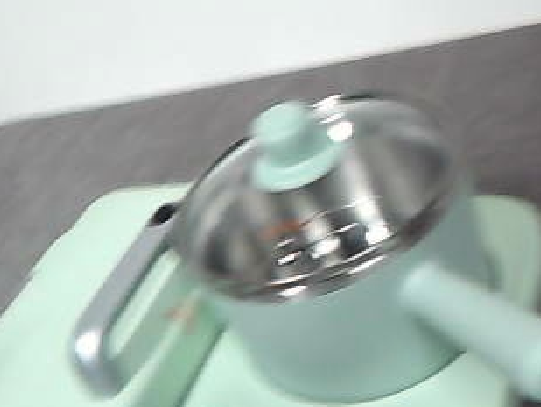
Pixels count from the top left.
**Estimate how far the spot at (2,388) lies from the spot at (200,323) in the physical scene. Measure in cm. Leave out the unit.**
13.0

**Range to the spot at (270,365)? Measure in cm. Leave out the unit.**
41.9

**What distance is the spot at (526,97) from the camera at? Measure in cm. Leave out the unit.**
67.8

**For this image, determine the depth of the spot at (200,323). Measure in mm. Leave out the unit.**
482

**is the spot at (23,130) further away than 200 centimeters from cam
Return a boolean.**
false

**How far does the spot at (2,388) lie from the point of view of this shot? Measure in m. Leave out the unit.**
0.482

